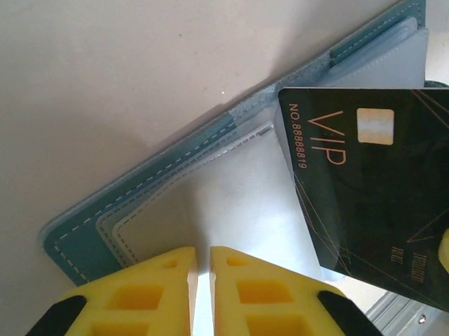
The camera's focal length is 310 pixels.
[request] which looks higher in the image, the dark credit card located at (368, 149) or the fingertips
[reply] The dark credit card located at (368, 149).
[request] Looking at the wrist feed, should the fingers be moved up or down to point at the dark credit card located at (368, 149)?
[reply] Up.
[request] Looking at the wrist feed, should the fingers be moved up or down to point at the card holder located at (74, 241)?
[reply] Up.
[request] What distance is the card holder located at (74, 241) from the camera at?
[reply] About 0.079 m.
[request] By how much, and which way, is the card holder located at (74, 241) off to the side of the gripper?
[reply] Left: 0.032 m.
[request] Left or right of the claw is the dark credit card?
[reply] Right.
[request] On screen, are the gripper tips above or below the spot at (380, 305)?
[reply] Above.
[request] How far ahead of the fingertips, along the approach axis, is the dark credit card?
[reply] About 0.006 m.
